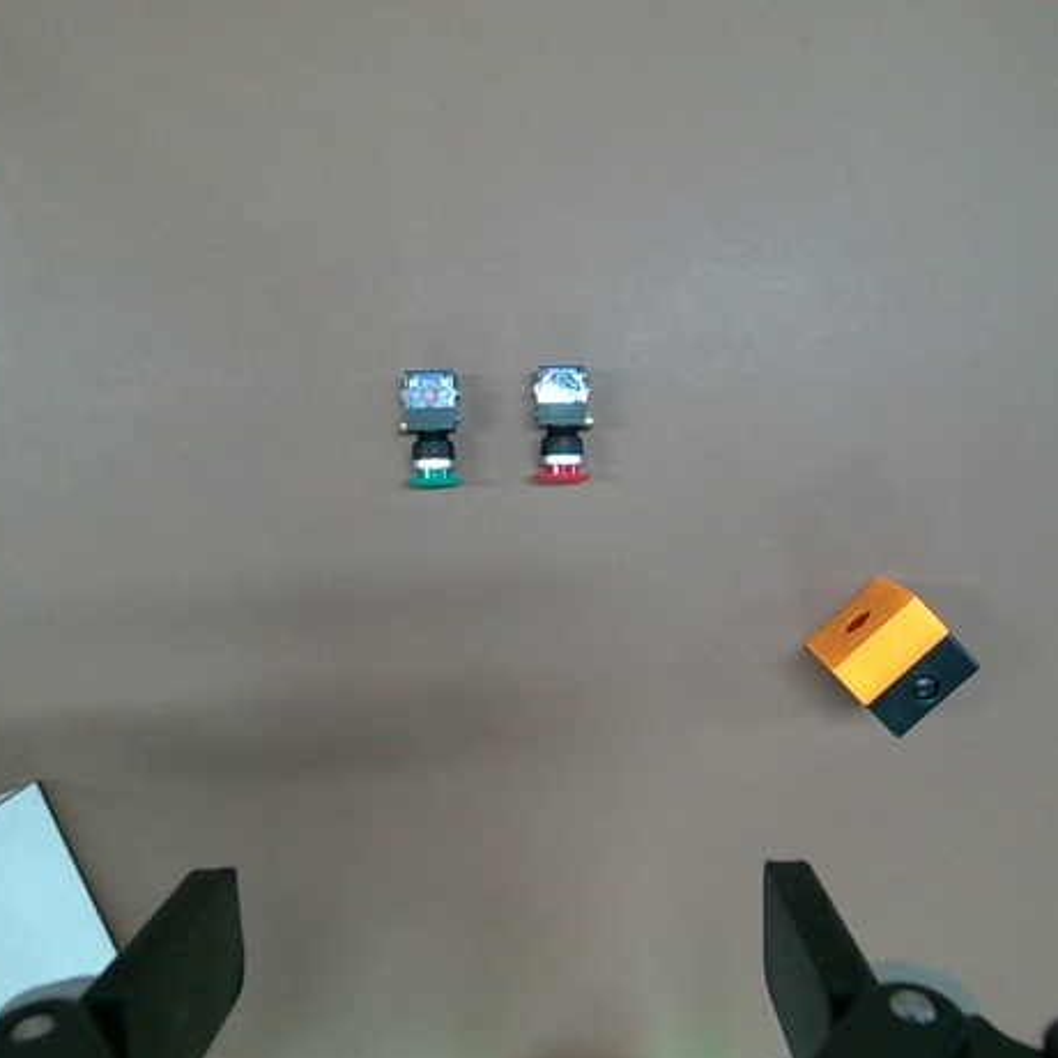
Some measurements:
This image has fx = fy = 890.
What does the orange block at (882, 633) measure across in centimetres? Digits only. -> 7.0
